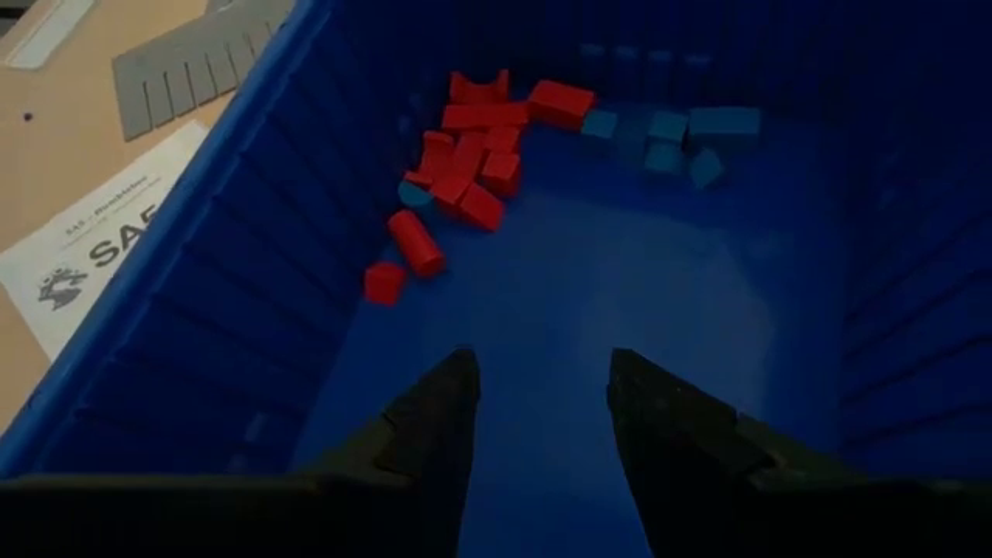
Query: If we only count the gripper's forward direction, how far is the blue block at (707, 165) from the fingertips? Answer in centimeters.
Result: About 35.9 centimeters
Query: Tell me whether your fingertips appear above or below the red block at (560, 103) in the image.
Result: Below
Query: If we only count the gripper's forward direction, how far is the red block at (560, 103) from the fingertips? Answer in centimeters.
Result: About 41.7 centimeters
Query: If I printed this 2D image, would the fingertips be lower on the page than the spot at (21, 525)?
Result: No
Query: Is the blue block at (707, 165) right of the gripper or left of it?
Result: Right
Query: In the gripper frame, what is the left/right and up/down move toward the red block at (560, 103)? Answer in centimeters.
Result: 4.7 centimeters right, 5.4 centimeters up
